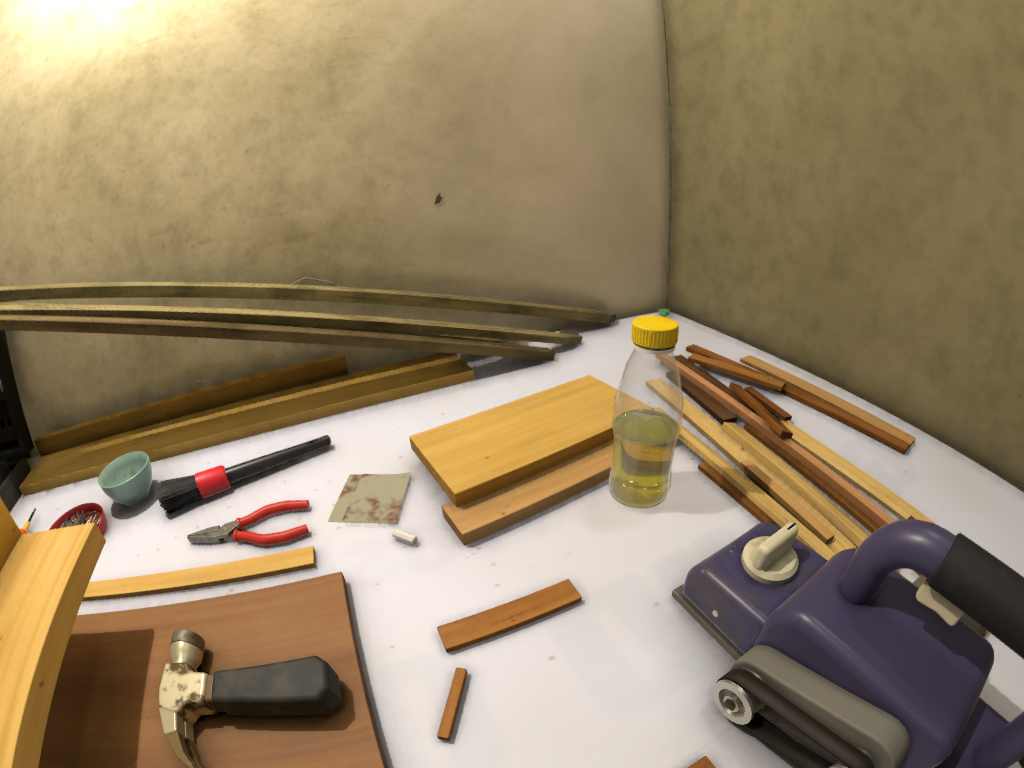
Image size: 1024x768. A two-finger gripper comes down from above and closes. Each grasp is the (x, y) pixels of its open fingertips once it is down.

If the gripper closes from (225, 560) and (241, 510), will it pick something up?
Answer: Yes

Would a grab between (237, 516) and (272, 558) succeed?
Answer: No

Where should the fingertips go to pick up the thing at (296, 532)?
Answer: [[225, 557], [273, 497]]

